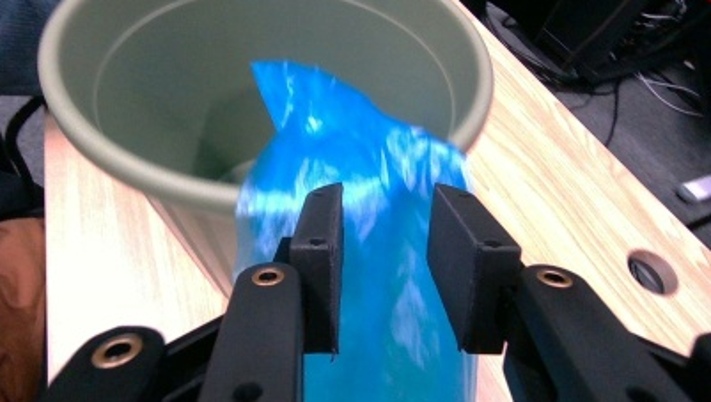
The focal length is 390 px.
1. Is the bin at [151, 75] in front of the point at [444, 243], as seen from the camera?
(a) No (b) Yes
a
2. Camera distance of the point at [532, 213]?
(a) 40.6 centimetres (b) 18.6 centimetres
a
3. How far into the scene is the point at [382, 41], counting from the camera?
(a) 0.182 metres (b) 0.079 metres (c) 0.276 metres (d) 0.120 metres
c
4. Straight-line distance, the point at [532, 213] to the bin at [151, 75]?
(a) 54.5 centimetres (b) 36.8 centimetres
b
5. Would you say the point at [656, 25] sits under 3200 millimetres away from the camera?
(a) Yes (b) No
a
